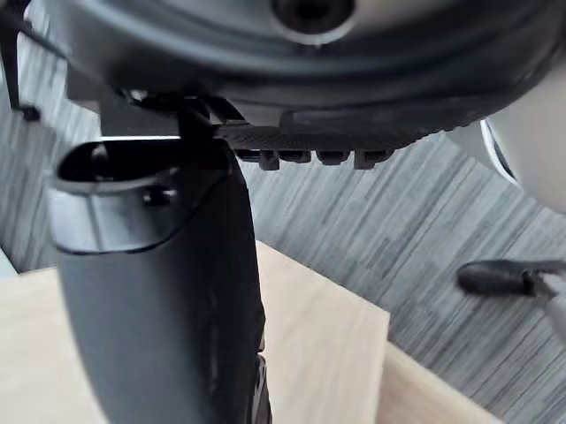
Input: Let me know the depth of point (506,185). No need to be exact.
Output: 20 inches
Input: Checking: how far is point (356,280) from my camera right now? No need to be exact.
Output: 25 inches
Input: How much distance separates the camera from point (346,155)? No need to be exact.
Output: 4 inches
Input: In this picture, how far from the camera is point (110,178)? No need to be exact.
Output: 2 inches
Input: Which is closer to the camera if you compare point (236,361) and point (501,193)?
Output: point (236,361)
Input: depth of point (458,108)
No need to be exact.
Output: 2 inches
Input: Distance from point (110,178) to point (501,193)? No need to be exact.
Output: 25 inches
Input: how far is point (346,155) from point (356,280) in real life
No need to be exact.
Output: 23 inches
